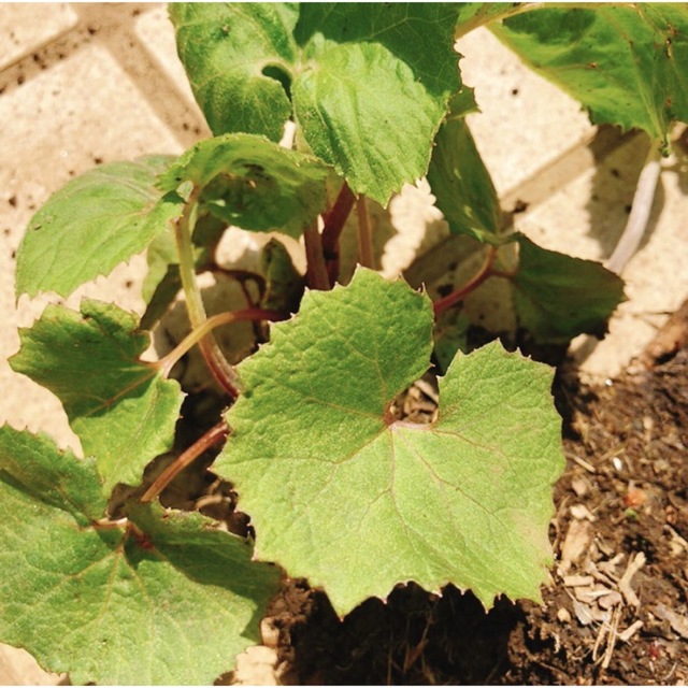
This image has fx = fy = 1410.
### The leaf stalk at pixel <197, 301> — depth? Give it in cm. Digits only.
45.1

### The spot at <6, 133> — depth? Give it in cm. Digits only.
54.2

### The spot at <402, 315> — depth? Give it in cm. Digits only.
40.7

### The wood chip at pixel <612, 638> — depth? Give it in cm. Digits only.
46.2

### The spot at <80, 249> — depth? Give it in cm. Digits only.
42.7

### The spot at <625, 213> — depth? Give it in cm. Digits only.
53.3

